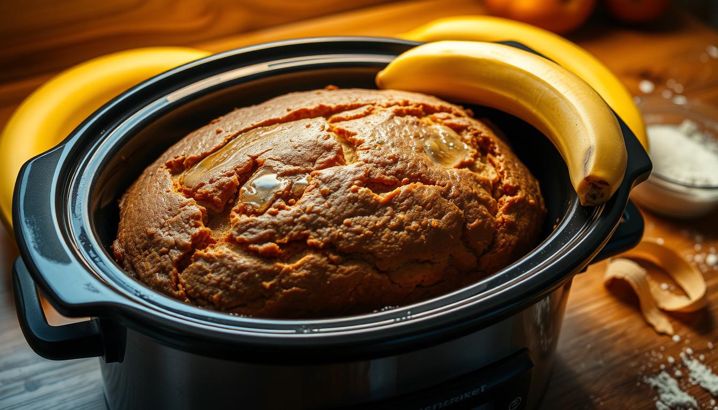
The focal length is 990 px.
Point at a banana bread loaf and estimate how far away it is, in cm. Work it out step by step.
Position in the image: (328, 207)
Endpoints: (120, 226), (536, 186)
Span in the image = sqrt((536 - 120)^2 + (226 - 186)^2) = 418 px
Actual span: about 22.5 cm
Distance from the camera = focal length * actual span / span in the image = 990 * 22.5 / 418 = 53.3 cm
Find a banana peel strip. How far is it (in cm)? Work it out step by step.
Position in the image: (653, 289)
Endpoints: (619, 258), (699, 309)
Span in the image = sqrt((699 - 619)^2 + (309 - 258)^2) = 95 px
Actual span: about 6.6 cm
Distance from the camera = focal length * actual span / span in the image = 990 * 6.6 / 95 = 68.8 cm
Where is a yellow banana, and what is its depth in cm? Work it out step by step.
Position in the image: (525, 101)
Endpoints: (415, 47), (626, 157)
Span in the image = sqrt((626 - 415)^2 + (157 - 47)^2) = 238 px
Actual span: about 14.0 cm
Distance from the camera = focal length * actual span / span in the image = 990 * 14.0 / 238 = 58.2 cm
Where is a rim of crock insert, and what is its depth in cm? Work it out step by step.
Position in the image: (168, 317)
Endpoints: (17, 201), (594, 253)
Span in the image = sqrt((594 - 17)^2 + (253 - 201)^2) = 579 px
Actual span: about 28.4 cm
Distance from the camera = focal length * actual span / span in the image = 990 * 28.4 / 579 = 48.6 cm
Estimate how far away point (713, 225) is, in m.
0.756
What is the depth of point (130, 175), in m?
0.593
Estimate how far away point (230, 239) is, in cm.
51.7
